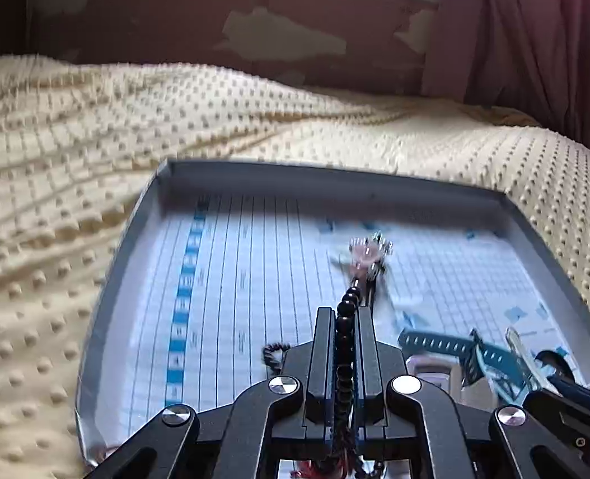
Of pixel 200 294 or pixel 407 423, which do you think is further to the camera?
pixel 200 294

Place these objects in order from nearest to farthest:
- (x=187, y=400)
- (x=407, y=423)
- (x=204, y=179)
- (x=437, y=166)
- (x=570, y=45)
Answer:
(x=407, y=423)
(x=187, y=400)
(x=204, y=179)
(x=437, y=166)
(x=570, y=45)

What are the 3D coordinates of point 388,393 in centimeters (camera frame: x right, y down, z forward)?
(2.2, 3.8, 7.5)

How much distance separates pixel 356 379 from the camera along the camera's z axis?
83mm

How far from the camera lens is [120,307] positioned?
189 millimetres

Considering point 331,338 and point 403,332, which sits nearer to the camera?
point 331,338

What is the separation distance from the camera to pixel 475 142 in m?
0.433

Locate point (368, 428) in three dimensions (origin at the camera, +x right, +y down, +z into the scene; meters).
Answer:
(0.015, 0.043, 0.068)

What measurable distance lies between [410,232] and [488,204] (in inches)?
4.24

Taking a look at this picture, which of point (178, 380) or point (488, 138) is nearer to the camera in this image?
point (178, 380)

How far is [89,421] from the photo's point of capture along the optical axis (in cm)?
12.4

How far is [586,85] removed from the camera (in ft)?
2.218

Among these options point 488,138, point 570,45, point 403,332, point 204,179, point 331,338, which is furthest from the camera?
point 570,45

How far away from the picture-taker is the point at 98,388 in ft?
0.473

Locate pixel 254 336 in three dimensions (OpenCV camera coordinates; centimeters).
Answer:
(-2.5, 5.9, 20.3)

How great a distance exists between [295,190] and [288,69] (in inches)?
31.43

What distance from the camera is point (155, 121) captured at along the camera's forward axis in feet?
1.198

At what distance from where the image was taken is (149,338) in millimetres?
190

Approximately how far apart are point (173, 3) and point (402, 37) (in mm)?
713

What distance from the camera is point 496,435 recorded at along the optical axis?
0.058m

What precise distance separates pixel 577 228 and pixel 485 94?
29.12 inches

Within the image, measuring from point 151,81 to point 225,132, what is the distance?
176 millimetres

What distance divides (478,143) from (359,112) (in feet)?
0.999
